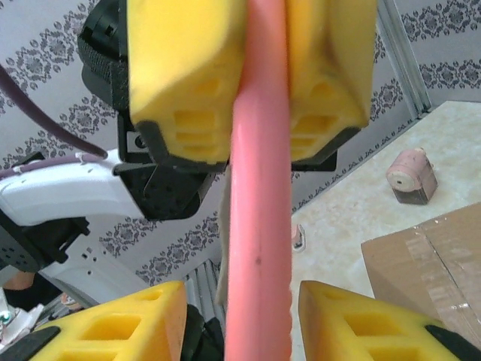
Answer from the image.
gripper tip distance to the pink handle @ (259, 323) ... 3.7 centimeters
